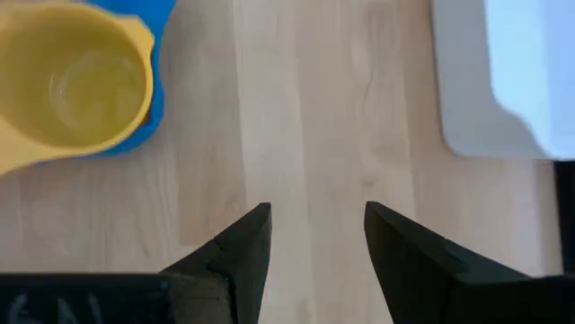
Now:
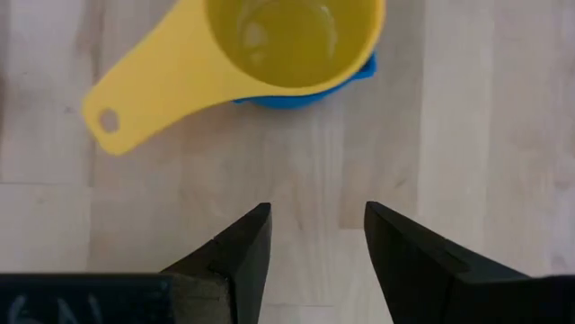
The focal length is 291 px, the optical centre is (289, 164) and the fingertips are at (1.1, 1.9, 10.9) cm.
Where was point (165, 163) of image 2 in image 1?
[5, 216]
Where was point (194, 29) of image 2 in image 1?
out of view
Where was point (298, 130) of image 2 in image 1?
[135, 167]
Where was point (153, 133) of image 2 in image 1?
out of view
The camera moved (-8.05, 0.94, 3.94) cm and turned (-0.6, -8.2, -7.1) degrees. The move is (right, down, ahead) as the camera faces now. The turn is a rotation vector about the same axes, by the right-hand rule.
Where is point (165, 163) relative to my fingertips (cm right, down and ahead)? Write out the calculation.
Same point in image 1: (5, 216)
Lens distortion: small
Without the rotation = (5, 216) rotated by (0.6, 8.2, 7.1) degrees = (74, 178)
Shift in x = 74 - 165 = -91 px
Pixels from centre = 74 - 289 = -215 px
Depth = (focal length * move right - pixels from centre * move ahead) / shift = (291 * (-8.05) - (-215) * 3.94) / (-91) = (-2342.55 - (-847.1)) / (-91) = -1495.45 / (-91) = 16.4 cm
Right of the camera = (x - centre x) * depth / focal length = (165 - 289) * 16.4 / 291 = -7.0 cm
Down from the camera = (y - centre y) * depth / focal length = (163 - 164) * 16.4 / 291 = -0.1 cm
From the fingertips = (right, down, depth) - fingertips = (-7.0, -0.1, 16.4) - (1.1, 1.9, 10.9) = (-8.1, -2.0, 5.5) cm
Between the fingers? no
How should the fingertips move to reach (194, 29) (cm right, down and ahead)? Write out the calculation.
Same point in image 1: out of view, so can't triangulate
Estimated depth: about 11.1 cm
Right of the camera = (x - centre x) * depth / focal length = (194 - 289) * 11.1 / 291 = -3.6 cm
Down from the camera = (y - centre y) * depth / focal length = (29 - 164) * 11.1 / 291 = -5.1 cm
From the fingertips = (right, down, depth) - fingertips = (-3.6, -5.1, 11.1) - (1.1, 1.9, 10.9) = (-4.7, -7.0, 0.2) cm
Between the fingers? no
